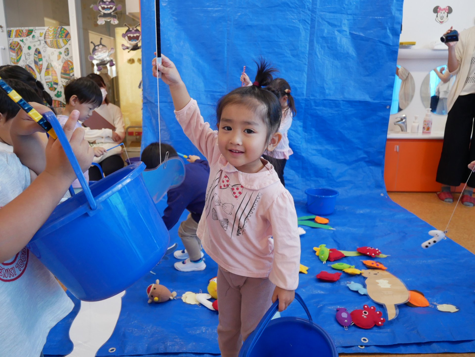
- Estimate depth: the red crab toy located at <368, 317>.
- Looks like 4.7 feet.
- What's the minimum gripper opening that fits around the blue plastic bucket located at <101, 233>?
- My estimate is 0.8 feet.
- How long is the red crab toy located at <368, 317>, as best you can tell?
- Roughly 0.3 feet at its longest.
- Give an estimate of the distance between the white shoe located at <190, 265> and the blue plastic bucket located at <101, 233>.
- Roughly 3.0 feet in a straight line.
